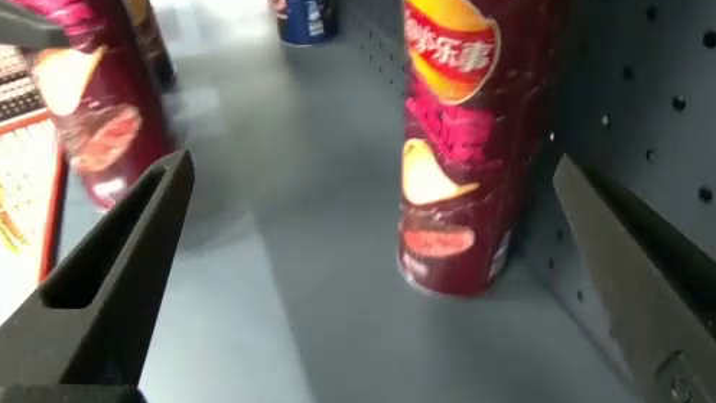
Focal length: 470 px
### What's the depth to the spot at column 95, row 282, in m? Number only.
0.084

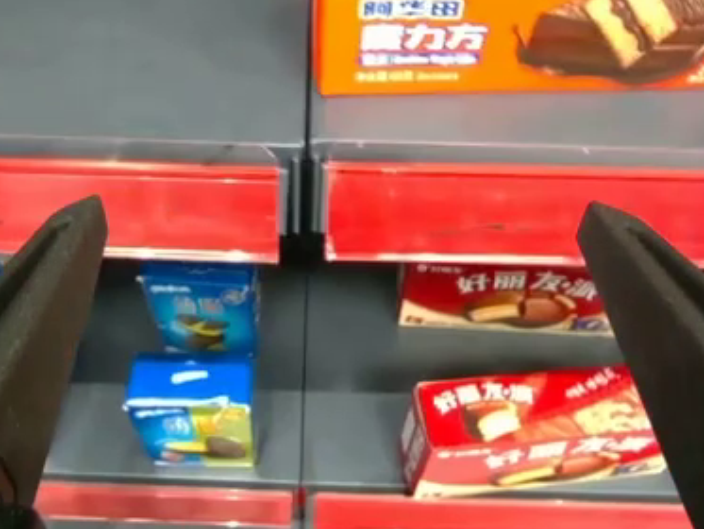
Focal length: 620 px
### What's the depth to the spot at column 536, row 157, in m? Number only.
0.250

